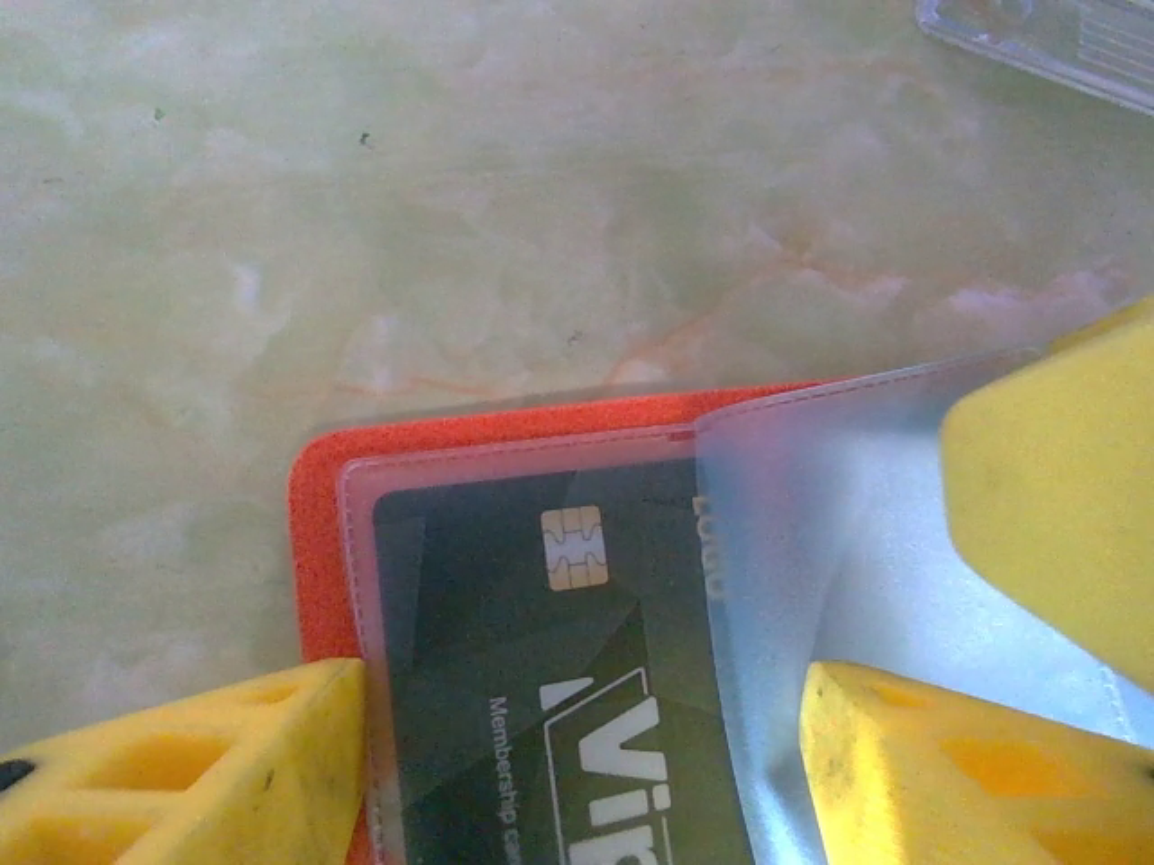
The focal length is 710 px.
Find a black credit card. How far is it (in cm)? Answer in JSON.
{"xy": [559, 728], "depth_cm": 9.6}
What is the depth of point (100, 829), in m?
0.058
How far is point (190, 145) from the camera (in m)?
0.101
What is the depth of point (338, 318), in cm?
10.3
